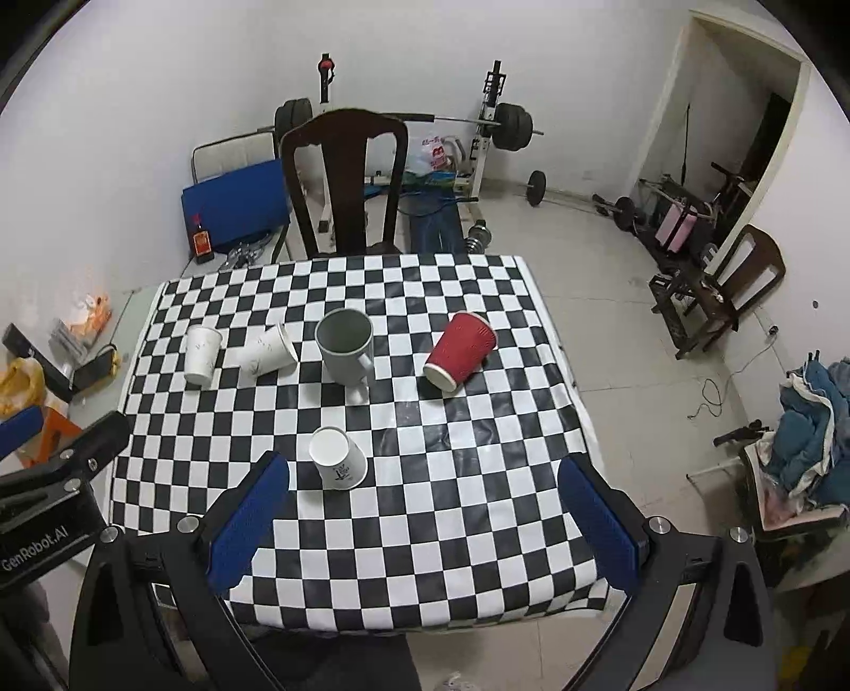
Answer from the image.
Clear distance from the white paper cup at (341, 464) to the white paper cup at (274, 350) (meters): 0.156
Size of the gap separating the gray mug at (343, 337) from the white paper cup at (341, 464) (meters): 0.094
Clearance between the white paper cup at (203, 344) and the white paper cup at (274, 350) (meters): 0.064
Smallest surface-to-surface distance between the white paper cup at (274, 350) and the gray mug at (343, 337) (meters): 0.048
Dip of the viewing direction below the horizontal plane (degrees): 55
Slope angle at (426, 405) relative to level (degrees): 0
